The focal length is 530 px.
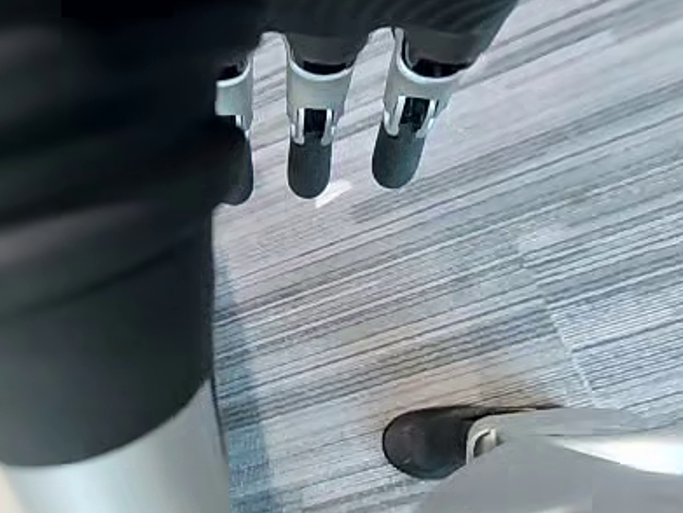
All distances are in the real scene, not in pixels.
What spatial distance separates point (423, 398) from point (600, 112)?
36.2 cm

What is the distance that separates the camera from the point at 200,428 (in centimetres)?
7.4

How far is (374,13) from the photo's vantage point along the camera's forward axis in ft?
0.248

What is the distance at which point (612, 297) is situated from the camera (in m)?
0.568

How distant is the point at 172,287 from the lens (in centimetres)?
6.1

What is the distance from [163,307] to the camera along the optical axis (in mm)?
61

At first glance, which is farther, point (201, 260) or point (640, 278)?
point (640, 278)

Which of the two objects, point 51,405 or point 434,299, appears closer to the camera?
point 51,405

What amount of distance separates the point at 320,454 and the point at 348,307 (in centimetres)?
16.3

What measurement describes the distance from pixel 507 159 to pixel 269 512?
0.469m

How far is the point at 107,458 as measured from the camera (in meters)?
0.064

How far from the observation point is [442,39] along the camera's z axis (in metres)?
0.107

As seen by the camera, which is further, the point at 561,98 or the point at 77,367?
the point at 561,98

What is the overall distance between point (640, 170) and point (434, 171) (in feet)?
0.667

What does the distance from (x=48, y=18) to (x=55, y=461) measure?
0.051 meters

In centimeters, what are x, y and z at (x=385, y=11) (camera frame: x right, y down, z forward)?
(0.6, -3.5, 7.6)

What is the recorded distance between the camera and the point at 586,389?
1.844ft

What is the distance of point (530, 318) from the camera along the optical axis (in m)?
0.576

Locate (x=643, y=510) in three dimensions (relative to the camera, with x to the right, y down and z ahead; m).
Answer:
(0.082, 0.069, 0.159)

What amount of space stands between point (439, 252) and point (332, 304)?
0.436 ft

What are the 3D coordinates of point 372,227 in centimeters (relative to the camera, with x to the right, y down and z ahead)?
(3.6, -3.4, 62.8)
